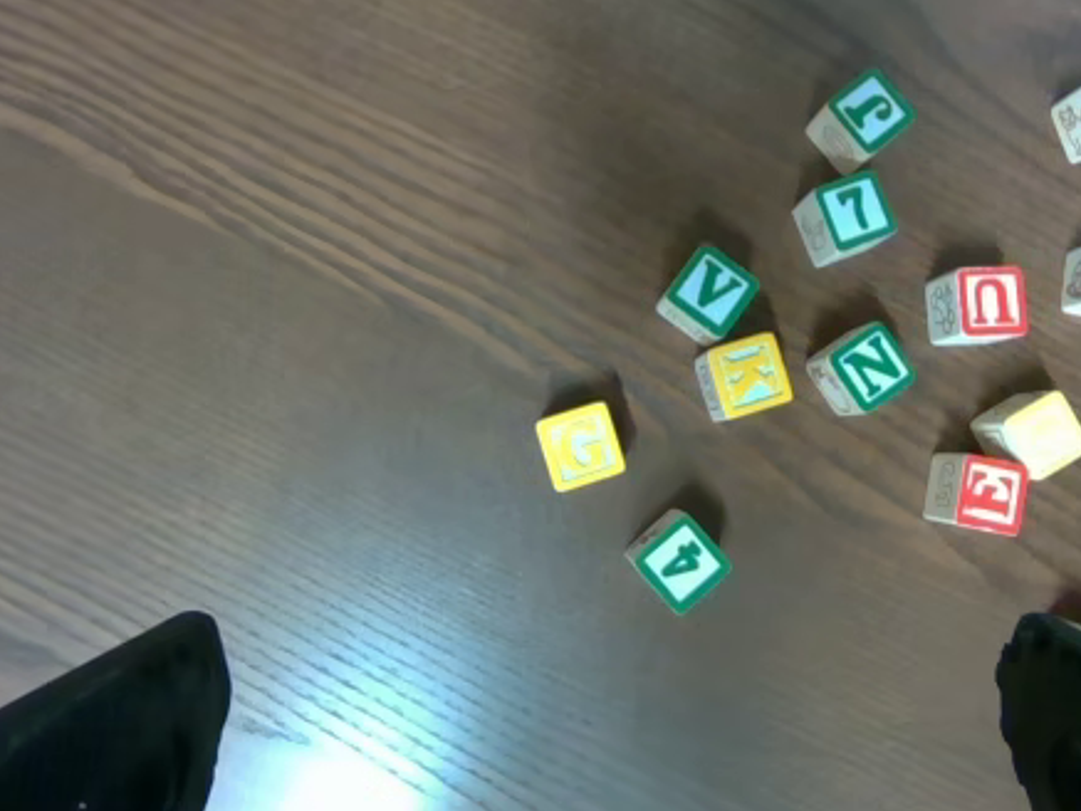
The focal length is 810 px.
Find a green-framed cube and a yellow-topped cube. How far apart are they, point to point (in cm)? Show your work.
Green-framed cube: at (708, 297), depth ≈ 33.6 cm
Yellow-topped cube: at (582, 448), depth ≈ 32.6 cm
Offset in the image plane ≈ 8.1 cm
Depth offset = 33.6 - 32.6 = 1.0 cm
Distance = √(offset in the image plane² + depth offset²) = √(8.1² + 1.0²) = 8.2 cm
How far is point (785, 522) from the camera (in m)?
0.361
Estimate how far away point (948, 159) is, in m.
0.382
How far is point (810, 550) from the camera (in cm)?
36.0
